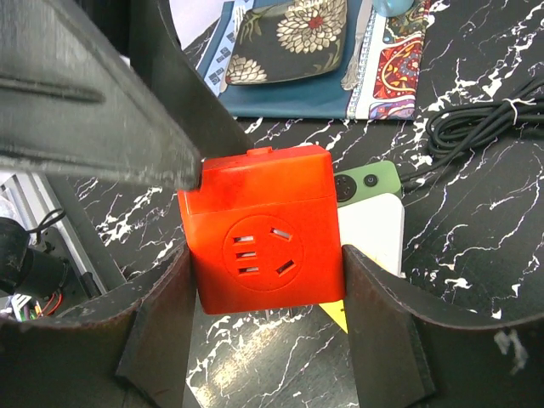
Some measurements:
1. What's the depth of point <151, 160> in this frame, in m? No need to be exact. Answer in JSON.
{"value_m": 0.10}
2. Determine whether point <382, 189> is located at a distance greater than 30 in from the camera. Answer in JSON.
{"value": false}
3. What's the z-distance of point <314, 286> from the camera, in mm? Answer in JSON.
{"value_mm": 130}
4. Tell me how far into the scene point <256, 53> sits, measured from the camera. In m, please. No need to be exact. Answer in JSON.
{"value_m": 0.58}
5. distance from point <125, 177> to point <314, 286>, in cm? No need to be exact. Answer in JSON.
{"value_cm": 8}
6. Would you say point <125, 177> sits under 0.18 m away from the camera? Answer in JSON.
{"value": true}
